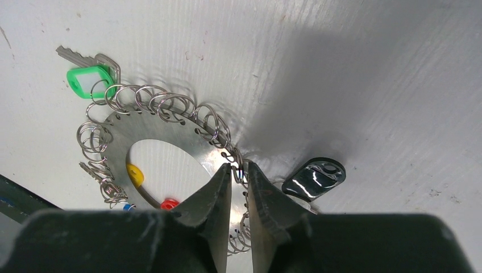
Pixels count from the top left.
What depth would a depth sensor at the camera report for the green key at (88, 79)?
=> 6.7 inches
Give the depth of the black key at (314, 178) relative to the camera.
=> 5.6 inches
Identify whether the black key at (314, 178) is left or right of the gripper in the image.
=> right
How far left/right must the TCP travel to sit in line with the green key at (88, 79)?
=> left: 4.2 inches
